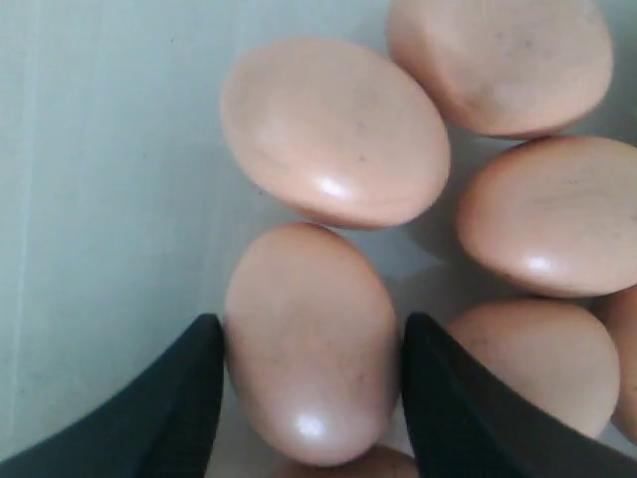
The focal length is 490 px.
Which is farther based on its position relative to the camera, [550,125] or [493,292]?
[493,292]

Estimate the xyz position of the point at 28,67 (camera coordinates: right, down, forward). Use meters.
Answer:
(-0.077, -0.041, 0.133)

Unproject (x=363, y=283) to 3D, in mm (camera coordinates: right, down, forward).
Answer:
(10, 14, 109)

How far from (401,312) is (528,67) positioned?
0.079 meters

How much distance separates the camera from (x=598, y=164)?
11.7 centimetres

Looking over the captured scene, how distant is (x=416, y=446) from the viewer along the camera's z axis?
108 millimetres

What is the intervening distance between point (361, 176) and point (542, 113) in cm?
4.9

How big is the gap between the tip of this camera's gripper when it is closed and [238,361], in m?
0.022

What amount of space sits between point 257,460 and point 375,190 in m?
0.093

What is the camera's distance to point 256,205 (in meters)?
0.146

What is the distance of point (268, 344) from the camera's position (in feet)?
0.335

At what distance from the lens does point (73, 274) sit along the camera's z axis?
0.137m

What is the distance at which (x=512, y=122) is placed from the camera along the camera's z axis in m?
0.120

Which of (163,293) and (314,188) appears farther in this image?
(163,293)

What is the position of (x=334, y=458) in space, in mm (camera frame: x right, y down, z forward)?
(4, 49, 101)

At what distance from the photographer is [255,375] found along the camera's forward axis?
0.102m

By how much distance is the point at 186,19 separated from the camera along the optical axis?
14.1cm

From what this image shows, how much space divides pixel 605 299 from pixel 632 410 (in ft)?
0.098

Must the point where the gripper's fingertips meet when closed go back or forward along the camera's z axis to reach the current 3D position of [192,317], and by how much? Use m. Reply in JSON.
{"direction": "forward", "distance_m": 0.023}

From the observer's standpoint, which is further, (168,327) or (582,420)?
(168,327)

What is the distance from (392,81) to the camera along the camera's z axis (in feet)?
0.350

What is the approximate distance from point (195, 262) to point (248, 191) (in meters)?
0.026

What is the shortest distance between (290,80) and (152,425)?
70 mm

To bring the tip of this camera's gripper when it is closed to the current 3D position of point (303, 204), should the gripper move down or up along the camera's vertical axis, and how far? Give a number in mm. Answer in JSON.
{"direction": "up", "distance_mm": 35}

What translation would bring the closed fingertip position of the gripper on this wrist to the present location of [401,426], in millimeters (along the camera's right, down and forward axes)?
(26, 31, 29)
